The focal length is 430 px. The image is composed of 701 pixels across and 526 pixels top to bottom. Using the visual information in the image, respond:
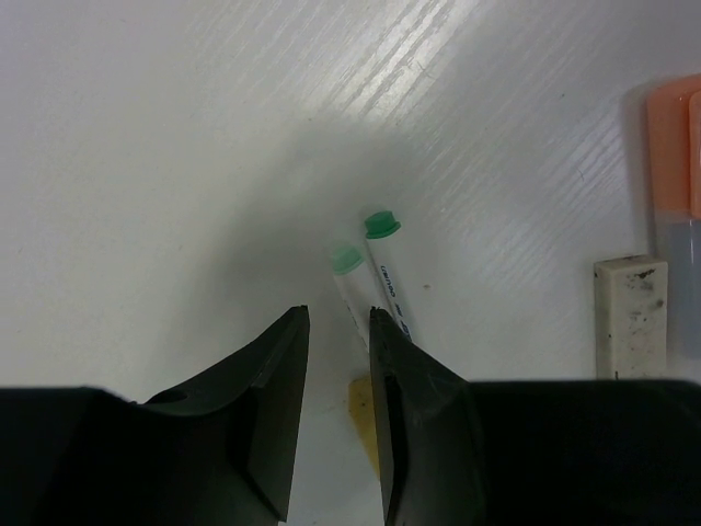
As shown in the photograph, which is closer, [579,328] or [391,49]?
[391,49]

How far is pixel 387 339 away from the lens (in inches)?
4.30

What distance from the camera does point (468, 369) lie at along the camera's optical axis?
0.169m

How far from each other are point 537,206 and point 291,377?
104 millimetres

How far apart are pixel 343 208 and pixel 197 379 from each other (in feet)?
0.279

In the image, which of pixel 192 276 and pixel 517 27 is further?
pixel 192 276

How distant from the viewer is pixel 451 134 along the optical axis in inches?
5.76

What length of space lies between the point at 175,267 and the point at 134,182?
0.109ft

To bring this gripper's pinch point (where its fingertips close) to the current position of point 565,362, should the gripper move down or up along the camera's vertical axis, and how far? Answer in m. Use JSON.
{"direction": "down", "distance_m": 0.020}

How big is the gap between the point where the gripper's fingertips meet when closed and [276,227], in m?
0.038

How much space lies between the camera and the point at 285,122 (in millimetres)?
145

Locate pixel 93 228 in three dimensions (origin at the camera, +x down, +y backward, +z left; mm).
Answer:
(-13, -154, 95)

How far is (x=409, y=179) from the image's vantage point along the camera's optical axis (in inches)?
5.90

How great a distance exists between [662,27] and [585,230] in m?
0.068

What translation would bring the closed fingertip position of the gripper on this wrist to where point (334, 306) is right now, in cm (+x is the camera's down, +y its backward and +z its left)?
(-0.3, -1.3, 0.1)

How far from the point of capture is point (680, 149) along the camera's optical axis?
13.7 centimetres

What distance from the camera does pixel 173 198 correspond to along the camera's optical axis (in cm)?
15.2

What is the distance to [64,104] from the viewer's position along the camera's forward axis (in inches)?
5.65

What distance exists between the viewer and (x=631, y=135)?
0.146m

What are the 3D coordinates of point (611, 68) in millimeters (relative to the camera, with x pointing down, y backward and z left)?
(-65, -141, -85)

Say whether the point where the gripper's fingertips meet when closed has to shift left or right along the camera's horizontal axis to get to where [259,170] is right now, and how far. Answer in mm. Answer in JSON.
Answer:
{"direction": "left", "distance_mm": 27}

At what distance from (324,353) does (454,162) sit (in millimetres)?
86

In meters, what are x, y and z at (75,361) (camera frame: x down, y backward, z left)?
(0.038, -0.167, 0.110)

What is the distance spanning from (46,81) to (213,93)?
5.6 cm
